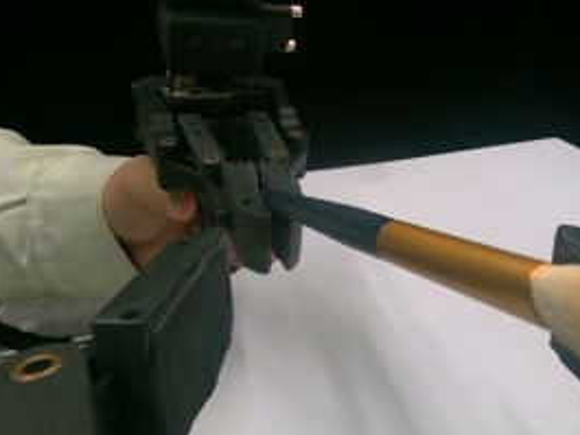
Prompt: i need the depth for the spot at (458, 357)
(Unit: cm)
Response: 27.4 centimetres

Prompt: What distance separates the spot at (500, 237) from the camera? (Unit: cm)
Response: 38.8 centimetres

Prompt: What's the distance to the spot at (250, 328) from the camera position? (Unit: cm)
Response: 32.1 centimetres

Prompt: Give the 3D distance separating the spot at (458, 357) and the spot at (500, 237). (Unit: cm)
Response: 15.4 centimetres

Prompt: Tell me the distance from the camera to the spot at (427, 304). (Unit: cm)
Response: 32.2 centimetres

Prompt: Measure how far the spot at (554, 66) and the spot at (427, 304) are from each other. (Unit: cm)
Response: 106.5 centimetres

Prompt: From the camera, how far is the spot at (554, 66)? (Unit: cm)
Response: 111.3 centimetres

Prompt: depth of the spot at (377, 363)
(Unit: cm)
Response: 27.8 centimetres

